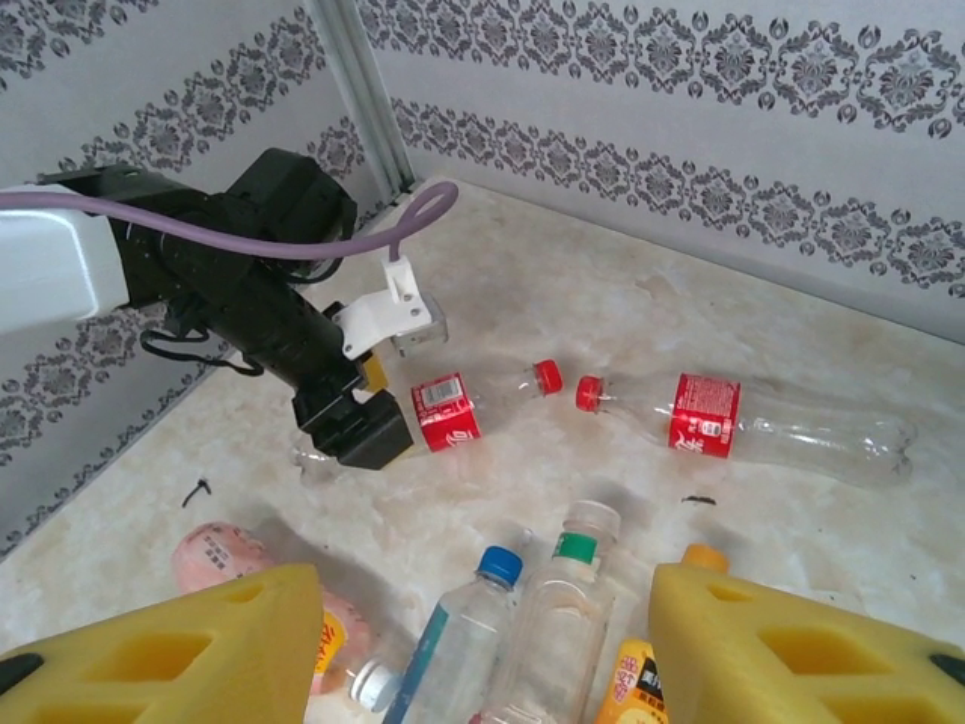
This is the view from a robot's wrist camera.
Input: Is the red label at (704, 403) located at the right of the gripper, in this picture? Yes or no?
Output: yes
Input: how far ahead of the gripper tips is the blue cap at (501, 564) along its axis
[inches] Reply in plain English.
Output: The forward distance from the fingertips along the gripper's axis to the blue cap at (501, 564) is 10.0in.
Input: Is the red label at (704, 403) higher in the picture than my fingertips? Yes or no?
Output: Yes.
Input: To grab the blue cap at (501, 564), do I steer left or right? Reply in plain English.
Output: Compared with the jaws, the blue cap at (501, 564) is off to the right.
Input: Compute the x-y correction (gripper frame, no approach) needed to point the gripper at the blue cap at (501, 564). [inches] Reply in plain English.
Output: In the gripper's frame, pointing the fingers straight at the blue cap at (501, 564) calls for a shift of 0.5in to the right and 9.5in down.
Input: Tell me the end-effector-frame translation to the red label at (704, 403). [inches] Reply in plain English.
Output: Using the gripper's own axes, the move from the fingertips to the red label at (704, 403) is 6.6in to the right, 5.8in down and 12.7in forward.
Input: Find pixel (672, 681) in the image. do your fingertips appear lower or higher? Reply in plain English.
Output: The fingertips are higher in the image.
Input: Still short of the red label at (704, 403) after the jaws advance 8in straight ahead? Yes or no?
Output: yes
